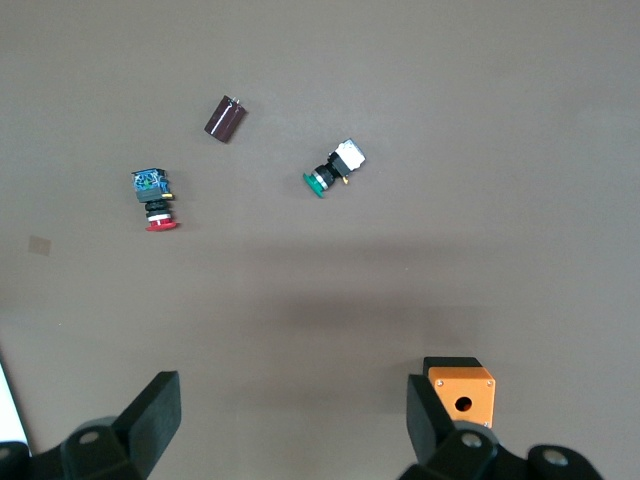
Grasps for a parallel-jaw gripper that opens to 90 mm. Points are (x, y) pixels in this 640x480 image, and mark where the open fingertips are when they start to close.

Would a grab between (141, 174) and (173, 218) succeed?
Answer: No

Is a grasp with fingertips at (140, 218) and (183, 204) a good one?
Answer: Yes

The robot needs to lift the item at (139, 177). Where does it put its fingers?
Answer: [[131, 193], [184, 199]]

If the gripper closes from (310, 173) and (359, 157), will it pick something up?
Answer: No

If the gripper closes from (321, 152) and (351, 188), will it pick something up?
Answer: Yes

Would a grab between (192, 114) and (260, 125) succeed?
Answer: Yes

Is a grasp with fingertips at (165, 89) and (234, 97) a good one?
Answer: No

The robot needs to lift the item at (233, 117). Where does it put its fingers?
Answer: [[210, 108], [244, 132]]

